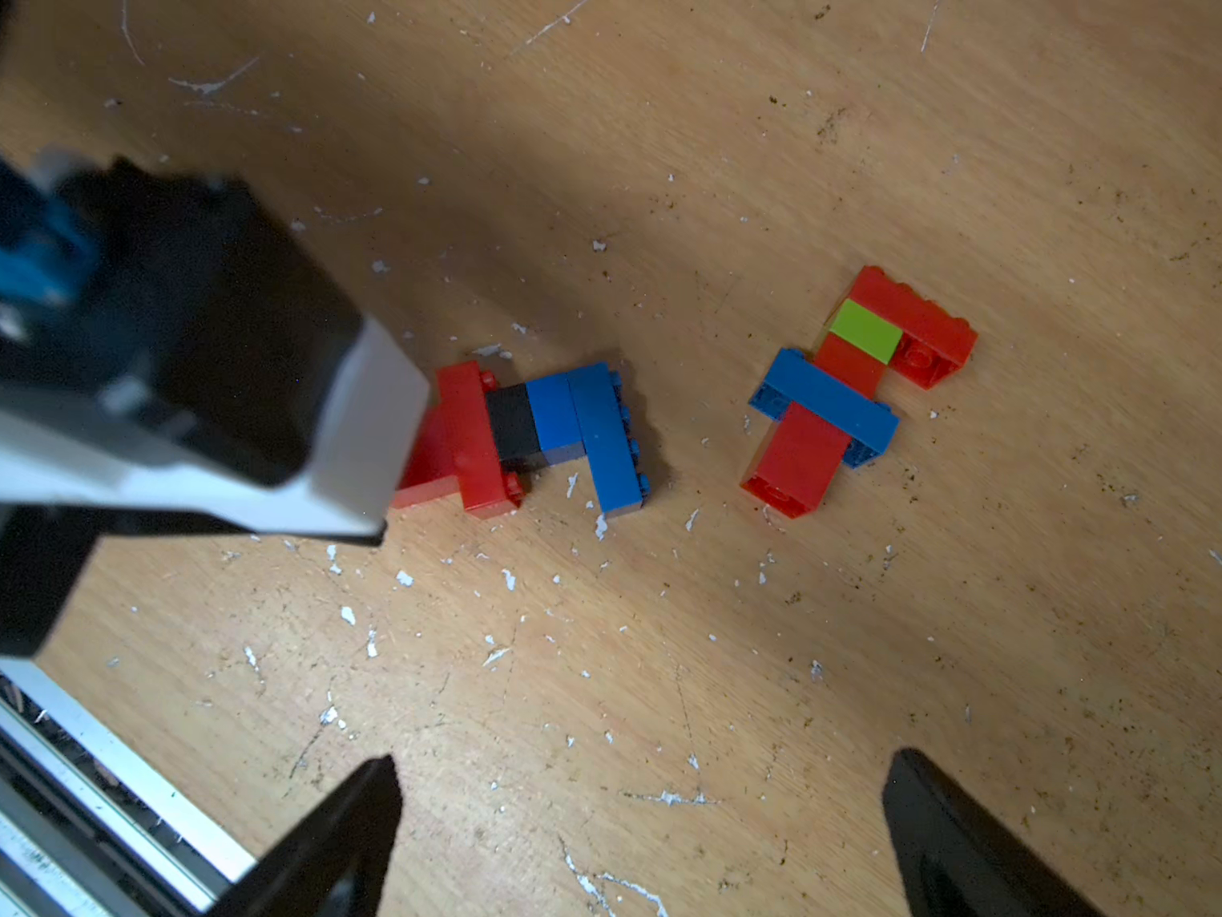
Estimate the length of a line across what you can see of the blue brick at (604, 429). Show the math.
Real span: about 6.5 cm
Edges: (587, 366), (627, 510)
Span in pixels = sqrt((627 - 587)^2 + (510 - 366)^2) = 149 px
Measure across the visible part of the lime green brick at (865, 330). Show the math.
Real span: about 3.3 cm
Edges: (835, 312), (896, 348)
Span in pixels = sqrt((896 - 835)^2 + (348 - 312)^2) = 71 px
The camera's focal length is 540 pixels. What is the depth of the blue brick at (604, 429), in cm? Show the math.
Depth = focal length * real span / span in pixels = 540 * 6.5 / 149 = 23.6 cm
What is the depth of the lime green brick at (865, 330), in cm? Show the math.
Depth = focal length * real span / span in pixels = 540 * 3.3 / 71 = 25.1 cm
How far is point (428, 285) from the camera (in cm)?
28.5
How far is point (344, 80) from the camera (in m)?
0.305
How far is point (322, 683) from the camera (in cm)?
24.7
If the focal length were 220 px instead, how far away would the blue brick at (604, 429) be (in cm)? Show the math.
Depth = focal length * real span / span in pixels = 220 * 6.5 / 149 = 9.6 cm
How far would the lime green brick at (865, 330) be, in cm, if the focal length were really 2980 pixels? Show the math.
Depth = focal length * real span / span in pixels = 2980 * 3.3 / 71 = 138.5 cm
